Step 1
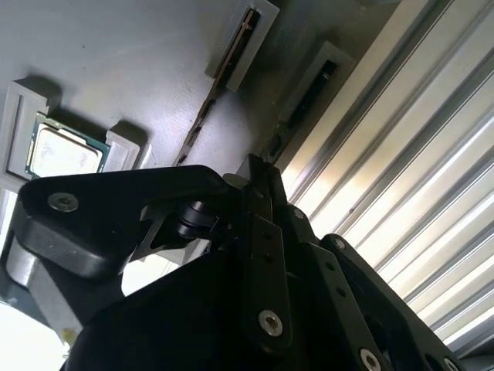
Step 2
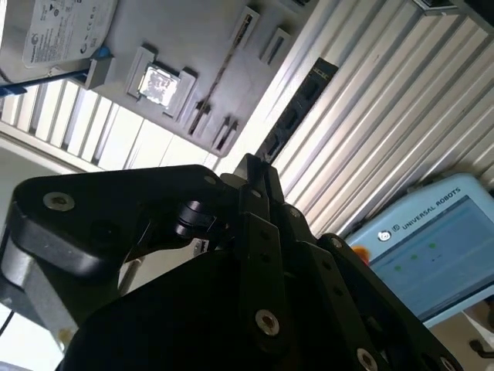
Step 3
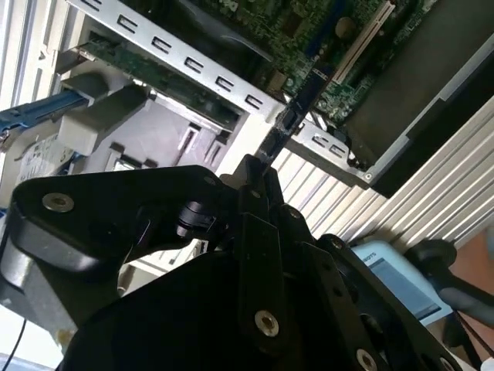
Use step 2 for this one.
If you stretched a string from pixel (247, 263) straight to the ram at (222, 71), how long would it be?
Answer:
Roughly 29.2 centimetres.
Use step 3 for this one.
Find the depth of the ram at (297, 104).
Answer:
Roughly 14.3 centimetres.
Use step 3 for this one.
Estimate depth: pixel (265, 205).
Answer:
Roughly 11.6 centimetres.
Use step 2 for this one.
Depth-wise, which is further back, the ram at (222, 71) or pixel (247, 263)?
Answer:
The ram at (222, 71).
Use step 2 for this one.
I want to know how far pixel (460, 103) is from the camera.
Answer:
Roughly 34.6 centimetres.
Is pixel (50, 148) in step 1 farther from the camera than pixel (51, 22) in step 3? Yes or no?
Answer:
No.
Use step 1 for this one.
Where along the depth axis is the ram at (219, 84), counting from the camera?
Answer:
Roughly 14.3 centimetres.
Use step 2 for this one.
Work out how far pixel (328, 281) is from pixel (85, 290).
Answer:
Roughly 6.0 centimetres.
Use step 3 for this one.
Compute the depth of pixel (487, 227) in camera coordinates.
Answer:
Roughly 45.7 centimetres.
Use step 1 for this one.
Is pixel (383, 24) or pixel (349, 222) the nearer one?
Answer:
Pixel (383, 24).
